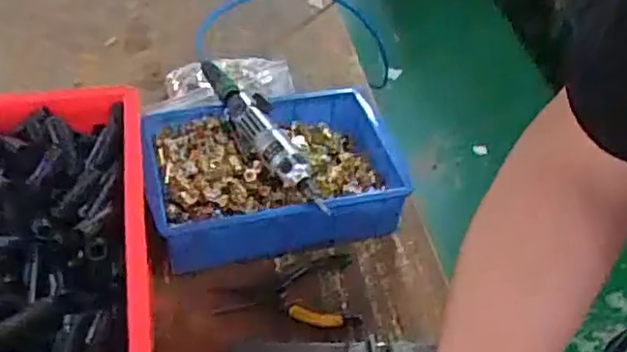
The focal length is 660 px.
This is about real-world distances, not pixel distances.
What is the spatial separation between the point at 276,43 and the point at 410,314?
58.6 cm

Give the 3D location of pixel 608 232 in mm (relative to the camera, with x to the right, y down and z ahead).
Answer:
(190, 37, 427)

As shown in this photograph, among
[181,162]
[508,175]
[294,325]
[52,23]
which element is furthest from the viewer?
[52,23]

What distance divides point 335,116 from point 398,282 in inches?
9.73

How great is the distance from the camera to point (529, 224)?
43.7cm

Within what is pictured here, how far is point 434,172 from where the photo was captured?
6.957ft

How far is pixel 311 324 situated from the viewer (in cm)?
70.2

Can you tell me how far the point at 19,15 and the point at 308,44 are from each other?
1.603 feet

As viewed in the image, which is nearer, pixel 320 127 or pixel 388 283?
pixel 388 283

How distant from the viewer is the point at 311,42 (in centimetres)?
118.4

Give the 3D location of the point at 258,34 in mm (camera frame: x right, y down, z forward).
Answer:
(-90, -235, 1096)

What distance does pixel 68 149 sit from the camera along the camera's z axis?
691 mm

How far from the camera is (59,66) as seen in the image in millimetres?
1026

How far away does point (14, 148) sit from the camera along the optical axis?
0.683m

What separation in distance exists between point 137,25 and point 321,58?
0.349 metres

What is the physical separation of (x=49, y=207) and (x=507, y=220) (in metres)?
0.459

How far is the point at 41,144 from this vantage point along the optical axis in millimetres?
687

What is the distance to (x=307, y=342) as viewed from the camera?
68.2cm

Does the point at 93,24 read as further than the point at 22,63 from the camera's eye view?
Yes

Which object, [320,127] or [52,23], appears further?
[52,23]

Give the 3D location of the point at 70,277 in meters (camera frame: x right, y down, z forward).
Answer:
(-0.230, 0.095, 0.625)

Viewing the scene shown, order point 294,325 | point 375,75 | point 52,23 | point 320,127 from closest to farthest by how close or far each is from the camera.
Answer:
point 294,325, point 320,127, point 52,23, point 375,75

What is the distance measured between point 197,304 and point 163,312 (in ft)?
0.126
